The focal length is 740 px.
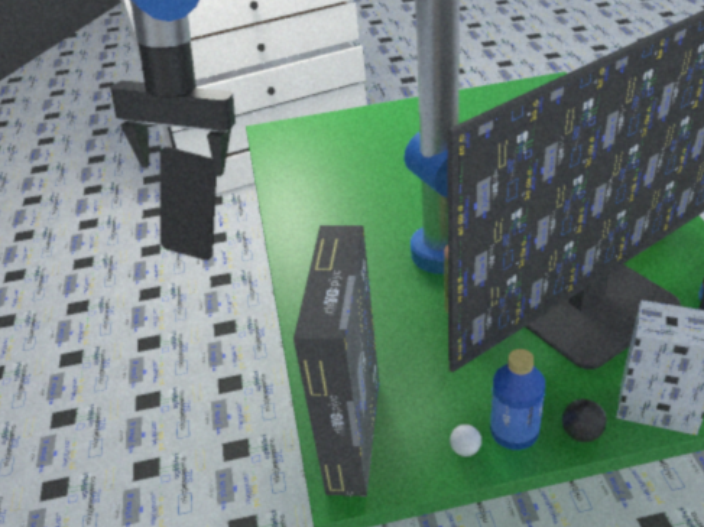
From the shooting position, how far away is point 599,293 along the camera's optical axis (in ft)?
3.721

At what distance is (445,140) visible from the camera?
3.595ft

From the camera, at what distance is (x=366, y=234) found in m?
1.338

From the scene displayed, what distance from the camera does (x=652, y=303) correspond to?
0.915 meters

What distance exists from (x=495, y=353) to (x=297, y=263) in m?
0.392

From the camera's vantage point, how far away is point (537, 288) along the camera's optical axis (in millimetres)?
994

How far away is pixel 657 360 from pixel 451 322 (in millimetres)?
254

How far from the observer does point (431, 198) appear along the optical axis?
3.826 ft

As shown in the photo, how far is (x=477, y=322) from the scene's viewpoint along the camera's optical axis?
949mm

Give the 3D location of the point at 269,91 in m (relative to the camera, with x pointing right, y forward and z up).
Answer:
(-0.266, 2.427, 0.557)

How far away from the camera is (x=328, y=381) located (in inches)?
31.00

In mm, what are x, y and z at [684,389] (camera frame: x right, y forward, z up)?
(414, 906, -156)

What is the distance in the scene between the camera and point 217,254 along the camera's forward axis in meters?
2.365

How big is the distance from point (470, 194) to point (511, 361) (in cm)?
22.0

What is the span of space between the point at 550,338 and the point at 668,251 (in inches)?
11.93

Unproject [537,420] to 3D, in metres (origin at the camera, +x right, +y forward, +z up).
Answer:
(0.237, 0.934, -0.201)

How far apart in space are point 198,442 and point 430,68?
3.799 feet
